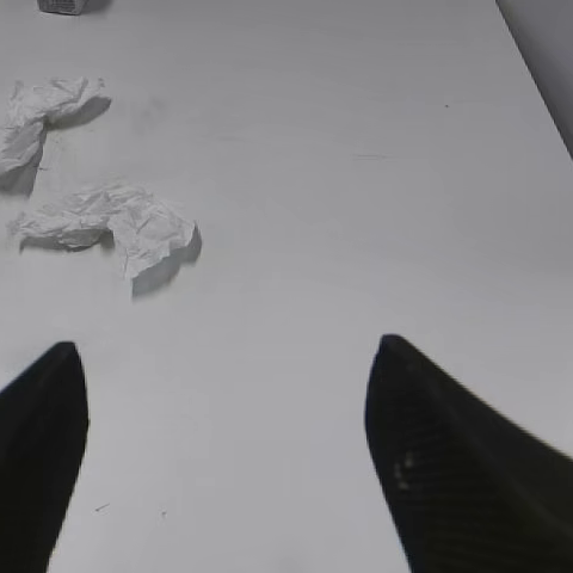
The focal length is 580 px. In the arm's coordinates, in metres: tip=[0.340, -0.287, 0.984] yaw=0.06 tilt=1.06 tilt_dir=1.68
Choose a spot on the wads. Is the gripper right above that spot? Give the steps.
Wads: pixel (31, 119)
Spot straight below the gripper: (257, 561)
Error right in the image ≈ -0.160 m
Error up in the image ≈ 0.307 m
Image right, in the arm's axes = (cos(yaw), sin(yaw)) = (cos(0.06), sin(0.06)) = (0.998, 0.060)
Image up, in the arm's axes = (-sin(yaw), cos(yaw)) = (-0.060, 0.998)
Move = error right * image right + error up * image up = -0.160 * (0.998, 0.060) + 0.307 * (-0.060, 0.998) = (-0.178, 0.297) m
New position = tip + move = (0.340, -0.287) + (-0.178, 0.297) = (0.162, 0.010) m
Distance to move = sqrt((-0.178)^2 + 0.297^2) = 0.346 m
Lined up (within 0.02 m)? 0.346 >= 0.02, so no
